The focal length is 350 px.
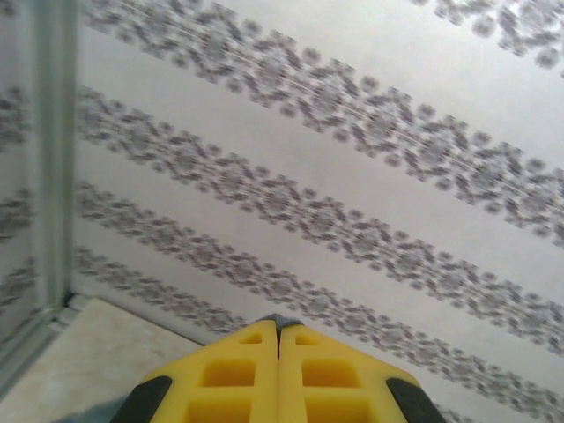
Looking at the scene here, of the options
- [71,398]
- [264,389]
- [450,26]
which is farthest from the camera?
[71,398]

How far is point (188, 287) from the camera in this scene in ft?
1.774

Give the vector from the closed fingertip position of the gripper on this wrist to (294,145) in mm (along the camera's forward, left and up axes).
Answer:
(279, -19, 108)

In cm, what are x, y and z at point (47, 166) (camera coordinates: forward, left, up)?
(42.4, 28.3, 5.9)

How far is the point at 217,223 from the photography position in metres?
0.456

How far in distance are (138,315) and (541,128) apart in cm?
62.0

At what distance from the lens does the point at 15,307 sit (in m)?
0.519

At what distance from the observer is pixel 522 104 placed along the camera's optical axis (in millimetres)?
304

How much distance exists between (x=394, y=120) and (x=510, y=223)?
0.568 ft

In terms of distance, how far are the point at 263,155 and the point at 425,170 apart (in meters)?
0.172

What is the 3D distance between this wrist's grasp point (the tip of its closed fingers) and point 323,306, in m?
0.423

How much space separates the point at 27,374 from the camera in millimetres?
482

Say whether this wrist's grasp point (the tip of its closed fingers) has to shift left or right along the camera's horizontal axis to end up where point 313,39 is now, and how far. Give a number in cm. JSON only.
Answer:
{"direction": "right", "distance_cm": 3.3}

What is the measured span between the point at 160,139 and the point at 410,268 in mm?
339

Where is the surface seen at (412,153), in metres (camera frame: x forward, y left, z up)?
(0.350, -0.138, 0.061)

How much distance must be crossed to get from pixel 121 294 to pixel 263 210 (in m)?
0.328

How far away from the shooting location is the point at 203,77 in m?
0.351

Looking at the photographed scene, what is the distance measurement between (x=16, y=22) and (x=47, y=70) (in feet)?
0.157

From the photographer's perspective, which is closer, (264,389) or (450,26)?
(264,389)

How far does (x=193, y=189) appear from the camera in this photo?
43.4 cm

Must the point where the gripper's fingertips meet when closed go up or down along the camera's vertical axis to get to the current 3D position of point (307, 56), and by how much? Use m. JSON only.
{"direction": "up", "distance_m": 0.180}

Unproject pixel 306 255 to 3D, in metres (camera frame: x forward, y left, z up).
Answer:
(0.455, -0.039, -0.053)

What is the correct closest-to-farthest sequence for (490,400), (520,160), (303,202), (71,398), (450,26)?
(450,26)
(520,160)
(303,202)
(71,398)
(490,400)

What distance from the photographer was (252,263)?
483mm

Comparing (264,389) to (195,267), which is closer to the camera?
(264,389)

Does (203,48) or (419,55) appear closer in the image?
(419,55)

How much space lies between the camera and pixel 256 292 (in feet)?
1.685
